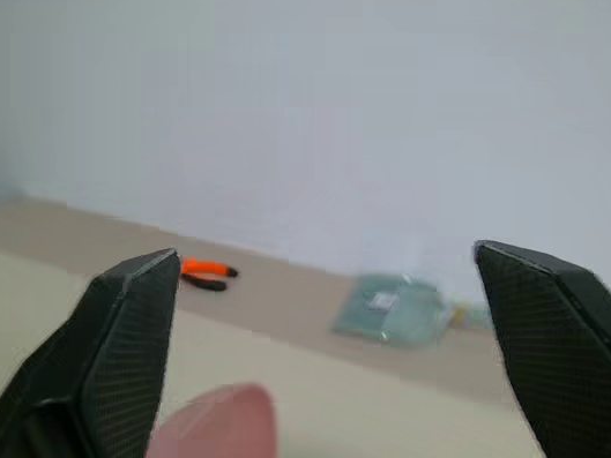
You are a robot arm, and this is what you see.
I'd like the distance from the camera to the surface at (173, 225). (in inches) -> Roughly 31.7 in.
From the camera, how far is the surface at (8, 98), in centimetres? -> Estimated at 83.7 cm.
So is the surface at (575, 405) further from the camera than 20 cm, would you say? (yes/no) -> No.
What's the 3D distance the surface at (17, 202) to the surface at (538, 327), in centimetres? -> My estimate is 105.4 cm.
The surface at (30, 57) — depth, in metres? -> About 0.799 m.
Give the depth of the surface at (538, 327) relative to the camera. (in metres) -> Estimated at 0.078 m.
